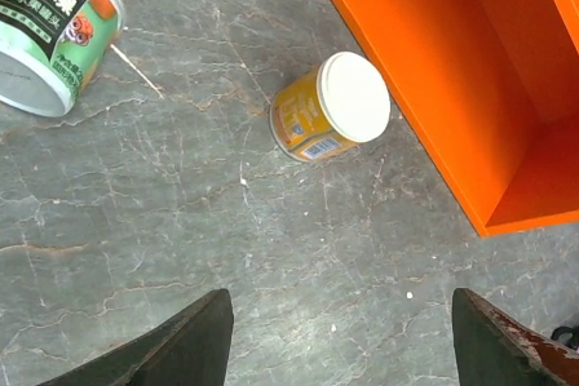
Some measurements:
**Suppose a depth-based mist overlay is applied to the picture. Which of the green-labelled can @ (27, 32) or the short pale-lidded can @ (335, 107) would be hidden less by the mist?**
The green-labelled can

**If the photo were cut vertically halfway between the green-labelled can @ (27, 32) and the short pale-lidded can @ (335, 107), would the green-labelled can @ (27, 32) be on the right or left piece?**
Left

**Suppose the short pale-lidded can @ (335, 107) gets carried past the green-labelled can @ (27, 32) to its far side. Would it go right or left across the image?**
Left

